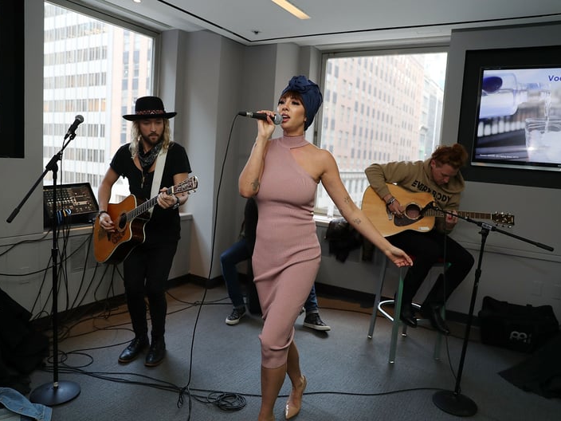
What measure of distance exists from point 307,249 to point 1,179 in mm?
2117

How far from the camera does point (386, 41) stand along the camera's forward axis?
4125 millimetres

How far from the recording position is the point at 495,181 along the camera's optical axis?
3551 mm

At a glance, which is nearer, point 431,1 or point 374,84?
point 431,1

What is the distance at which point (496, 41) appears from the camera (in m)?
3.43

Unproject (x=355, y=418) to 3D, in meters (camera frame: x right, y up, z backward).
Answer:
(0.39, -1.08, -2.27)

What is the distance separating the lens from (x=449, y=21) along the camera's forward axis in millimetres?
3303

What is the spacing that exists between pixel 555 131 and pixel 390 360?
2128mm

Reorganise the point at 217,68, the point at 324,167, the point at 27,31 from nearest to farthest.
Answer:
the point at 324,167 < the point at 27,31 < the point at 217,68

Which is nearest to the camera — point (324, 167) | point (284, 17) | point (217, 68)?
point (324, 167)

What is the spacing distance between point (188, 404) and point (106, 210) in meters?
1.30

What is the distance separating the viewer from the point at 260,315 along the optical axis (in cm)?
365

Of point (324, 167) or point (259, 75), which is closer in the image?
point (324, 167)

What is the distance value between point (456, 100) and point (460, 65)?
0.92 ft

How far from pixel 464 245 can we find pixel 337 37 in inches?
83.9

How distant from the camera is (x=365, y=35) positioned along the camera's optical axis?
382 centimetres

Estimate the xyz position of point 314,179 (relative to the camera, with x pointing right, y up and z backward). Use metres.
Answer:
(0.14, 0.13, -1.85)

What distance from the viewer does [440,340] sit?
118 inches

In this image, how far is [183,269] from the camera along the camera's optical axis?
433 cm

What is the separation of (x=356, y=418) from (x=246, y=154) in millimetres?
2774

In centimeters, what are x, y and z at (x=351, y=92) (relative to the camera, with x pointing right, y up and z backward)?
(71, 120, -443)

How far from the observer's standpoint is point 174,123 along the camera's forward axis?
4.25 metres
